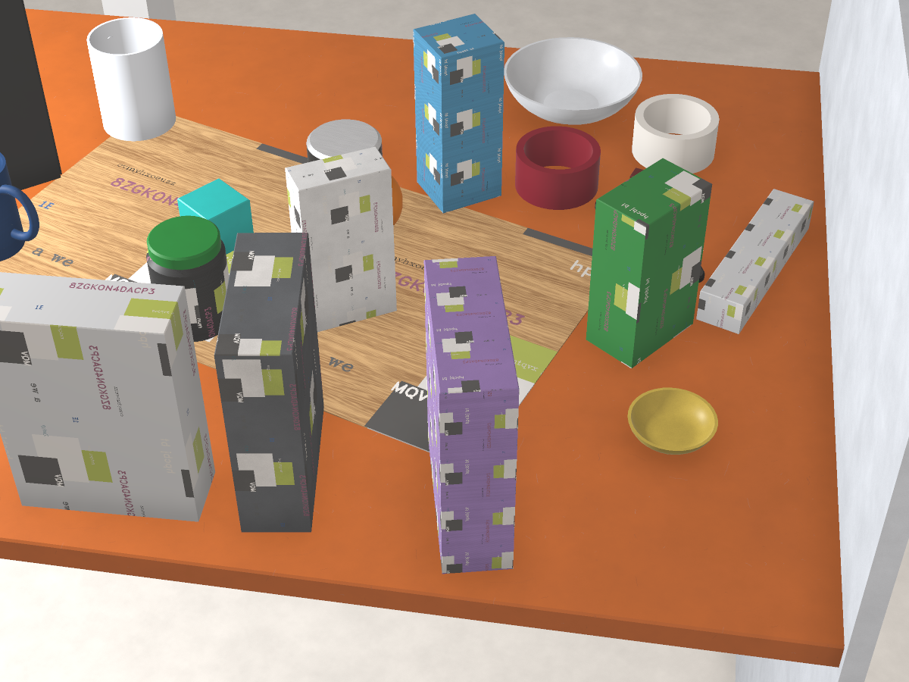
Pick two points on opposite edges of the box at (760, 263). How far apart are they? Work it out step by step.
Actual span ≈ 5.4 cm
Edge pixels: (733, 245), (777, 275)
Span in pixels = sqrt((777 - 733)^2 + (275 - 245)^2) = 53 px
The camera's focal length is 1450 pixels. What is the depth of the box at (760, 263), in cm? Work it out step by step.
Depth = focal length * actual span / span in pixels = 1450 * 5.4 / 53 = 147.7 cm
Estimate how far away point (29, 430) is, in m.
1.208
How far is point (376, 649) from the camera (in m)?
2.122
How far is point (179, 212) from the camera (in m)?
1.534
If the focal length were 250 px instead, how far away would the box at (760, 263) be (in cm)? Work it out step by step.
Depth = focal length * actual span / span in pixels = 250 * 5.4 / 53 = 25.5 cm
